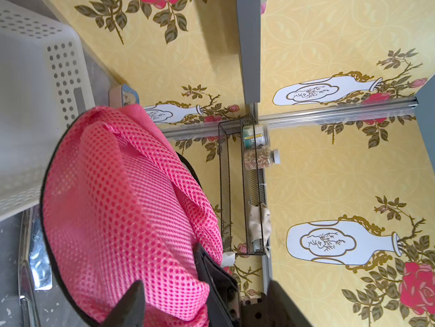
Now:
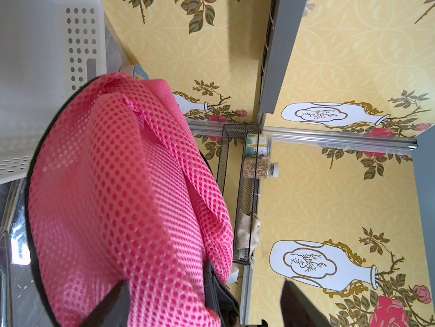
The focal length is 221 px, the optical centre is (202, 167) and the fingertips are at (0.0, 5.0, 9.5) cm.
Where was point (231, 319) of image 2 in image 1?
[230, 294]
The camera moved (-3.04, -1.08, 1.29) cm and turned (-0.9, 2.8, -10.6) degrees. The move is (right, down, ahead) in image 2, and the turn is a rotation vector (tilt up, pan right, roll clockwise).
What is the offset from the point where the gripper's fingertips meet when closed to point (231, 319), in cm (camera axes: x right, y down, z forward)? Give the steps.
Same point in image 1: (230, 294)
Lens distortion: small
Corrected for the turn = (230, 294) rotated by (0.9, -2.8, 10.6) degrees = (196, 291)
Shift in x = 196 − 231 = -35 px
Pixels from centre = 196 − 202 = -6 px
Depth = (focal length × move right − pixels from centre × move ahead) ÷ shift = (221 × (-3.04) − (-6) × 1.29) ÷ (-35) = (-671.84 − (-7.74)) ÷ (-35) = -664.1 ÷ (-35) = 19.0 cm
Right of the camera ≈ 2.5 cm
Down from the camera ≈ 12.2 cm
Offset = (right, down, depth) − fingertips = (2.5, 12.2, 19.0) − (0.0, 5.0, 9.5) = (2.5, 7.2, 9.5) cm
Is that point where the fingertips would close? no
